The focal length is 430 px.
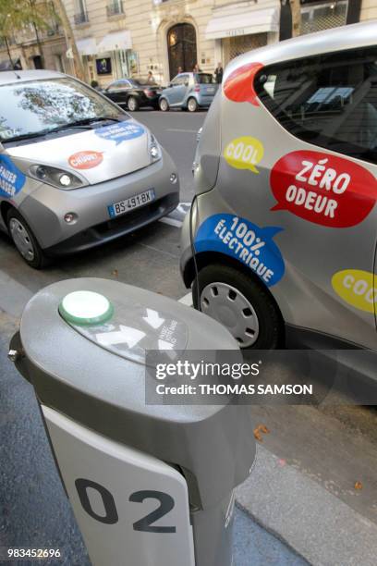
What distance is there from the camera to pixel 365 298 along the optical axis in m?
1.76

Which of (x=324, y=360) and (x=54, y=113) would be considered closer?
(x=324, y=360)

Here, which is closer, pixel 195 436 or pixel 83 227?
pixel 195 436

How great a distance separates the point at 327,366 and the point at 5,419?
5.58 ft

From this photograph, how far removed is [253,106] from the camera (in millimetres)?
2004

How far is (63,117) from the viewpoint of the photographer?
4168 mm

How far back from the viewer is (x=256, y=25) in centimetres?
1859

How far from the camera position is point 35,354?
30.8 inches

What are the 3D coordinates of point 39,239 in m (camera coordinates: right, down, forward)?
(-1.26, -0.37, 3.64)

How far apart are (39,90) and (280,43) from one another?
10.1ft

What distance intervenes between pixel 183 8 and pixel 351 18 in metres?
8.87

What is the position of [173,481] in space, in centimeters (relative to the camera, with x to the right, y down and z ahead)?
(-3, 36, 78)

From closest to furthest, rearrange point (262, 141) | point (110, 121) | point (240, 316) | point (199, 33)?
1. point (262, 141)
2. point (240, 316)
3. point (110, 121)
4. point (199, 33)

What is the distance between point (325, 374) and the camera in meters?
2.29

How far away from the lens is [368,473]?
6.05ft

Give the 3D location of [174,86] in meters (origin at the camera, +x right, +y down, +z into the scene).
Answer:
(-0.54, -7.34, 16.06)

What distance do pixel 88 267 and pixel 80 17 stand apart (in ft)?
99.5

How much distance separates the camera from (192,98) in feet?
49.7

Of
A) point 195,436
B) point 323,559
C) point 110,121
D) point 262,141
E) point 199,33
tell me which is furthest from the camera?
point 199,33

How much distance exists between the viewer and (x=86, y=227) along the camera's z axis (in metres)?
3.59

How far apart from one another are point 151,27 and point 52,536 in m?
26.5

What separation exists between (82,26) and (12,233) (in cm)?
2954

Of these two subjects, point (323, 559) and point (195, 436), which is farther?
point (323, 559)
